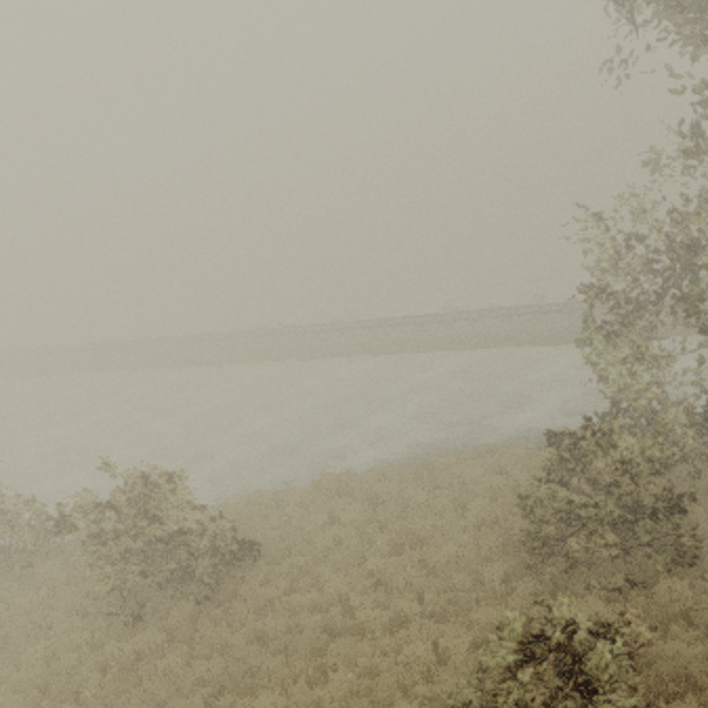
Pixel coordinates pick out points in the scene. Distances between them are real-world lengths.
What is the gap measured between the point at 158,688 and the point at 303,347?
83.1 feet

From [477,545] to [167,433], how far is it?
1650 cm

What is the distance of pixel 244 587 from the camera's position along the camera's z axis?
13404mm

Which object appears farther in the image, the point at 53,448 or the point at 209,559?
the point at 53,448

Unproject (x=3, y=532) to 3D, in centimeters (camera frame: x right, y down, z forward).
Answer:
(-826, 430, 1597)

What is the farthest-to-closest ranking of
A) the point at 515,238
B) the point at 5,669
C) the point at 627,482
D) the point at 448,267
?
the point at 515,238 → the point at 448,267 → the point at 5,669 → the point at 627,482

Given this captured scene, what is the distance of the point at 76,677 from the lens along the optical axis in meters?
12.0

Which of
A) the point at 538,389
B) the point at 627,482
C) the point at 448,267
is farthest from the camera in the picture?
the point at 448,267

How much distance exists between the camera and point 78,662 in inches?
499

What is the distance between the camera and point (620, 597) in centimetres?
1130

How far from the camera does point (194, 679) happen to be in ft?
37.6

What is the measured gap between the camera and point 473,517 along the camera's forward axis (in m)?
14.8

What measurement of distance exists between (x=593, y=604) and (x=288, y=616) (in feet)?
19.0

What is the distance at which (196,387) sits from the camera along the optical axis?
34.1 m

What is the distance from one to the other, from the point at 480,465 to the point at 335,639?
7.20 metres

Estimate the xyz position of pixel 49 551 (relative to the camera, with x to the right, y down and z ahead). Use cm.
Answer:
(-763, 504, 1691)

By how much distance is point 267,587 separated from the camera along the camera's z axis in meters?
13.5

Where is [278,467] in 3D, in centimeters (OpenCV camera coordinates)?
(-237, 371, 2136)

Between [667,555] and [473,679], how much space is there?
226 inches

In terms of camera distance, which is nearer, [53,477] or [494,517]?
[494,517]

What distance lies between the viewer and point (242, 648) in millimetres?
11530

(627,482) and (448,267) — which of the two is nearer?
(627,482)
